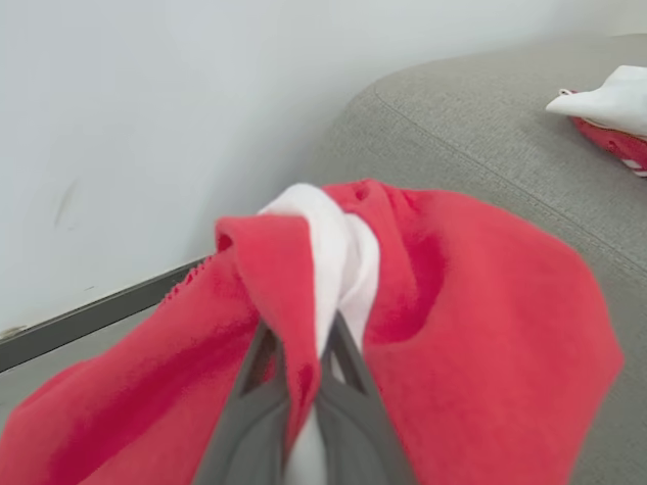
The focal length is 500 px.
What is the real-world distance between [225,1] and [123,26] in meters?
0.10

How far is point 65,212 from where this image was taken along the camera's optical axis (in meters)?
0.45

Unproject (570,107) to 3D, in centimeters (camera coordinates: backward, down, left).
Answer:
(-38.5, -10.4, -19.0)

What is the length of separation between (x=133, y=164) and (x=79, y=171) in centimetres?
5.3

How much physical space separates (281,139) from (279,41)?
130 millimetres

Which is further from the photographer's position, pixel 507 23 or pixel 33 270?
pixel 507 23

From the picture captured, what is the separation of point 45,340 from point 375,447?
55.4 centimetres

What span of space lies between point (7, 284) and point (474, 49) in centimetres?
72.1

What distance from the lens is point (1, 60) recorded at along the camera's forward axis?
1.089 feet

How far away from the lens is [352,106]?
0.47 meters

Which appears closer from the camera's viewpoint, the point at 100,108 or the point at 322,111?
the point at 100,108

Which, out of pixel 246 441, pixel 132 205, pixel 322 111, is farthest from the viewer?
pixel 322 111

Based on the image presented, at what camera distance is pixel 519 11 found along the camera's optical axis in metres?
0.81

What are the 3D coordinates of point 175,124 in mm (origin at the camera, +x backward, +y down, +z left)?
(-478, -115, 142)

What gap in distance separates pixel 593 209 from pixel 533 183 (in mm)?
46

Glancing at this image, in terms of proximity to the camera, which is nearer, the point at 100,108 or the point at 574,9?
the point at 100,108

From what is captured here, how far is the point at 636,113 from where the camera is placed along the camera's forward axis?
0.35 m

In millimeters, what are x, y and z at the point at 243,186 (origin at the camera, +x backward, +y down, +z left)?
(-615, -70, 97)

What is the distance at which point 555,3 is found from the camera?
886 millimetres

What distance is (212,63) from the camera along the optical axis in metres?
0.46

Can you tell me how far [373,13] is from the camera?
57.6cm

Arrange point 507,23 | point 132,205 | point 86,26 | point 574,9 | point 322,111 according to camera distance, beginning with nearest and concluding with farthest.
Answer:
point 86,26
point 132,205
point 322,111
point 507,23
point 574,9

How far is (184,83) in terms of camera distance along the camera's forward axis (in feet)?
1.49
